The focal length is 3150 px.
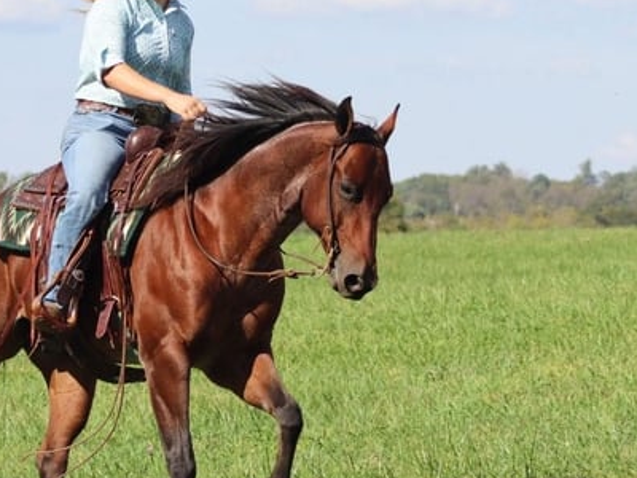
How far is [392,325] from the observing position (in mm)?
33542

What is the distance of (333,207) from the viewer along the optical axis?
14.7m

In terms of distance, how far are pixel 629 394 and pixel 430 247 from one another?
42.5 metres

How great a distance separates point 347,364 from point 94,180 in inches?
544

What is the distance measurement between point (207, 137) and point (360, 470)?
3656 mm

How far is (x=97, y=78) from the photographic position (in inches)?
653

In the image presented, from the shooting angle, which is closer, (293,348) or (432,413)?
(432,413)

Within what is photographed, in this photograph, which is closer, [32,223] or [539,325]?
[32,223]

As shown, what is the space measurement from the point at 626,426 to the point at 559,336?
1023 cm

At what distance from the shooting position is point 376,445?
20.7m

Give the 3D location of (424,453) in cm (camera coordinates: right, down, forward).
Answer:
(66, 133, 1958)

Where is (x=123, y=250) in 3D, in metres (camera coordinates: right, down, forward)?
(-0.99, 0.06, 15.98)

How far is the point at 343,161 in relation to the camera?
48.1 ft

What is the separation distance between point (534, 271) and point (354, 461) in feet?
102

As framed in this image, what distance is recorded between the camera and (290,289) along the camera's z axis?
46886 millimetres

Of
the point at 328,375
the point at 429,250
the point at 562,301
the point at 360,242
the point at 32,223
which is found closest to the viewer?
the point at 360,242

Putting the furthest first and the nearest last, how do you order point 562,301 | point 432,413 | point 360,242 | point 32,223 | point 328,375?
1. point 562,301
2. point 328,375
3. point 432,413
4. point 32,223
5. point 360,242

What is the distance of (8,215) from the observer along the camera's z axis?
1764 centimetres

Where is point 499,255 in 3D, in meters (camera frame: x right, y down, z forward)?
(3.40, 0.31, 59.45)

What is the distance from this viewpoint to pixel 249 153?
15778mm

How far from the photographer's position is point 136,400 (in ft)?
90.5

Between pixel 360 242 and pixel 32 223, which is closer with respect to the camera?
pixel 360 242

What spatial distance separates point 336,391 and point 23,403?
331 cm
